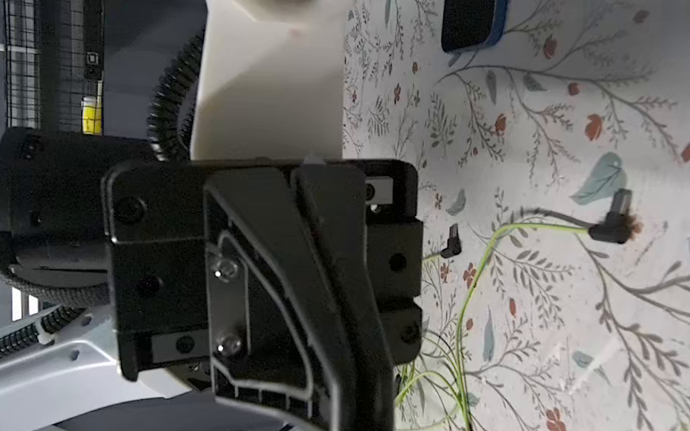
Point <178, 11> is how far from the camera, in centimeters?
roughly 71.8 centimeters
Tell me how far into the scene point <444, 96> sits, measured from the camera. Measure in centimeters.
roughly 37.1 centimeters
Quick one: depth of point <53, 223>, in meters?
roughly 0.202 meters
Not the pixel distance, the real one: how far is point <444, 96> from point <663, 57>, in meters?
roughly 0.188 meters
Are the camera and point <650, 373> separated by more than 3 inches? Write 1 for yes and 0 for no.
1
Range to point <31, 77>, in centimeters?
roughly 62.7 centimeters
